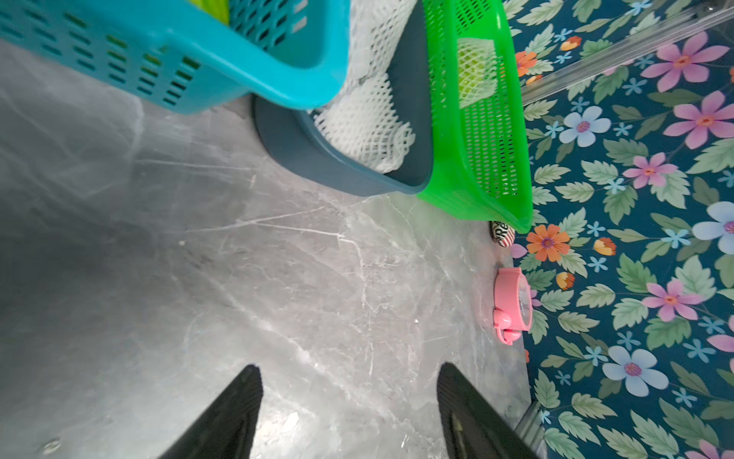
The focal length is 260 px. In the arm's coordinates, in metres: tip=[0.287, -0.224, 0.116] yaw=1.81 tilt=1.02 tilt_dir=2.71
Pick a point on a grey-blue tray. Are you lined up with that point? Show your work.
Grey-blue tray: pixel (317, 158)
Spot straight below the gripper: (240, 347)
Error right in the image ≈ 0.014 m
Error up in the image ≈ 0.110 m
Image right, in the arm's axes = (cos(yaw), sin(yaw)) = (cos(1.81), sin(1.81)) = (-0.237, 0.972)
Image up, in the arm's axes = (-sin(yaw), cos(yaw)) = (-0.972, -0.237)
Move = error right * image right + error up * image up = 0.014 * (-0.237, 0.972) + 0.110 * (-0.972, -0.237) = (-0.110, -0.012) m
Goal = tip + move = (0.287, -0.224) + (-0.110, -0.012) = (0.177, -0.236) m
Length of the move = sqrt((-0.110)^2 + (-0.012)^2) = 0.111 m
Lined up (within 0.02 m)? 0.111 >= 0.02, so no
